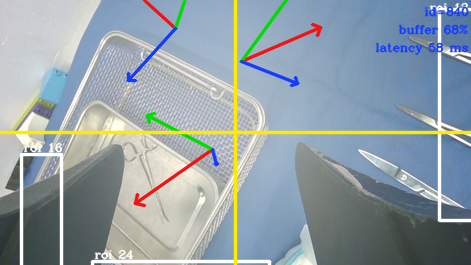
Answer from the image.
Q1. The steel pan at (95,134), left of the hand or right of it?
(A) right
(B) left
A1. (B)

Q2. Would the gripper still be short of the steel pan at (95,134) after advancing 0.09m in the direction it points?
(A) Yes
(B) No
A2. (A)

